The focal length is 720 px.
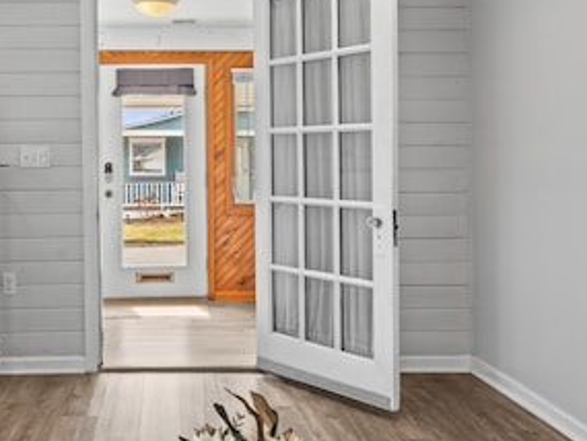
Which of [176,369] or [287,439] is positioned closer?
[287,439]

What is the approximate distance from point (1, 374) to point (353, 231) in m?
2.09

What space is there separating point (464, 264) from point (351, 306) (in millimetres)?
936

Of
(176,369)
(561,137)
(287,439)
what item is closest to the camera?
(287,439)

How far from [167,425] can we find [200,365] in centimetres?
92

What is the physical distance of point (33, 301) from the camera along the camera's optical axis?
3.94 metres

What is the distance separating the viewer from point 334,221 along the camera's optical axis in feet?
12.4

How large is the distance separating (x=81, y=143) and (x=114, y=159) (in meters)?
2.41

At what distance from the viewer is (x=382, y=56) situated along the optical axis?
11.3 feet

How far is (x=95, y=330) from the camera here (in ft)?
13.1

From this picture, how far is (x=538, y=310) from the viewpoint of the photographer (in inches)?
144

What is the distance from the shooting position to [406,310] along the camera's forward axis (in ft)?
14.2

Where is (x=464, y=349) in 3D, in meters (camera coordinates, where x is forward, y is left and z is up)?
(4.39, -0.96, -0.73)

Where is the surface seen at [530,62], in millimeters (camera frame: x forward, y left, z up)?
(3618, -1126, 771)

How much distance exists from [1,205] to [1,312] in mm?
605

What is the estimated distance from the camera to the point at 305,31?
3800 mm

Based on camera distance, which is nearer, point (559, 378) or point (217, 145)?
point (559, 378)

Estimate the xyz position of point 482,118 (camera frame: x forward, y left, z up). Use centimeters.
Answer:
(413, -103, 57)

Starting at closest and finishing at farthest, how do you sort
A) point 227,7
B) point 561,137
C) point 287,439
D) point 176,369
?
point 287,439
point 561,137
point 176,369
point 227,7

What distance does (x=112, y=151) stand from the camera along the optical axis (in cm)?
628

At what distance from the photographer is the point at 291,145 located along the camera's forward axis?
3941 millimetres

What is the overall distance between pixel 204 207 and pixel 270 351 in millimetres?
2631

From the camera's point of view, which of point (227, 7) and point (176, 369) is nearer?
point (176, 369)
